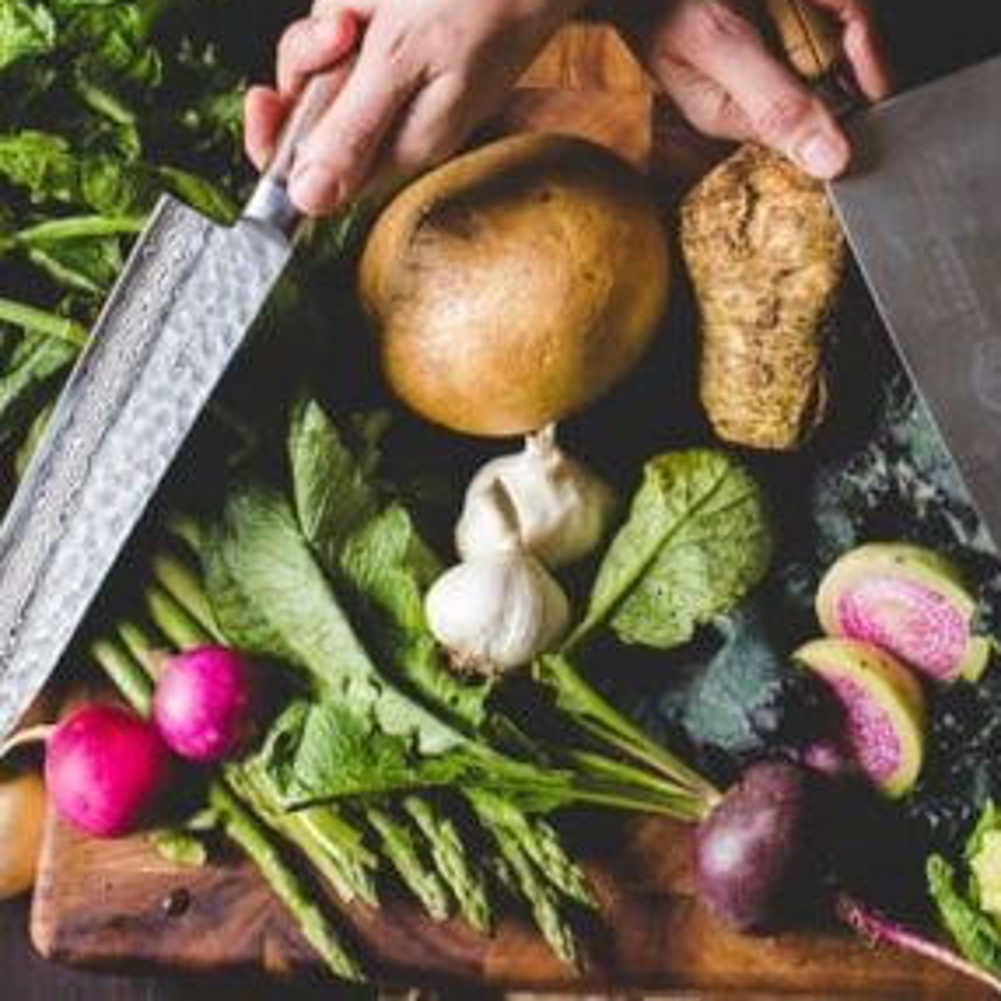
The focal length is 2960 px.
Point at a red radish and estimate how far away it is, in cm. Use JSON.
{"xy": [106, 768], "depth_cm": 113.2}
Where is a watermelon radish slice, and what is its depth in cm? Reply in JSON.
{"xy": [904, 610], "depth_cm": 117.1}
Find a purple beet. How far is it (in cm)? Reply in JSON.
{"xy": [757, 845], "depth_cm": 110.7}
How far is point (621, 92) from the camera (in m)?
1.37
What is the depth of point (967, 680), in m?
1.16
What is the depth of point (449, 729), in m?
1.13
